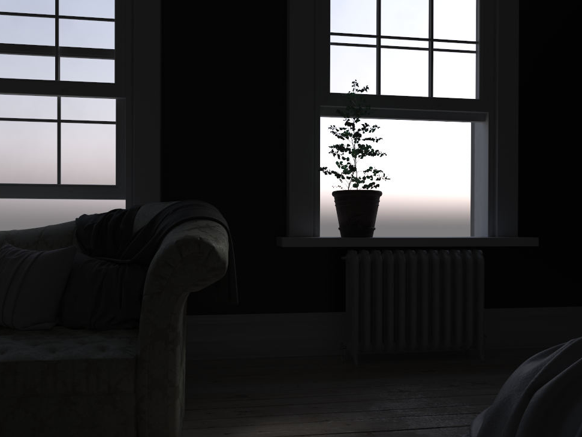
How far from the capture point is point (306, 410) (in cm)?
282

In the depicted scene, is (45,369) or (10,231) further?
(10,231)

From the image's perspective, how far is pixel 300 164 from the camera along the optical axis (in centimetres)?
395

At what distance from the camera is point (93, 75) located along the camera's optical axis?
3.78 m

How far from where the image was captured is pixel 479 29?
4.24 meters

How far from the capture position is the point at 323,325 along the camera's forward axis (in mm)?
4078

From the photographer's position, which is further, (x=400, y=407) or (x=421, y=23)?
(x=421, y=23)

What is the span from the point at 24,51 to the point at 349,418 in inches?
127

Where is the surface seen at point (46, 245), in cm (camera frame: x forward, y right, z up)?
(314, -145, -16)

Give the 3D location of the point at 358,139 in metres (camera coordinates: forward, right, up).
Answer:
(3.85, 0.49, 0.57)

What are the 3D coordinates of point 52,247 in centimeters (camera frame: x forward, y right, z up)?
(313, -141, -17)

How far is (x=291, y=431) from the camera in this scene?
253 cm

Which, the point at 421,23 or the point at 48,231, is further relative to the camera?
the point at 421,23

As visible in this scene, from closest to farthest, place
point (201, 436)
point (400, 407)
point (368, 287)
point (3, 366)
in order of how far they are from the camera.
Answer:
point (3, 366), point (201, 436), point (400, 407), point (368, 287)

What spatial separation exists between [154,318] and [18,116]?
229cm

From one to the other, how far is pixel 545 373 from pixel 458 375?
195 cm

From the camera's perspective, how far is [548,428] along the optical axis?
5.01 feet

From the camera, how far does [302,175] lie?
395 centimetres

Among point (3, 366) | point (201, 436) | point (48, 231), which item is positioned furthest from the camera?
point (48, 231)

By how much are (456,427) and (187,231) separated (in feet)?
5.32

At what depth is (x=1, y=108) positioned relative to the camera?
12.2 feet

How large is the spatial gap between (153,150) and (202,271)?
5.72 ft

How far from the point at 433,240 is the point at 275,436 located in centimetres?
204
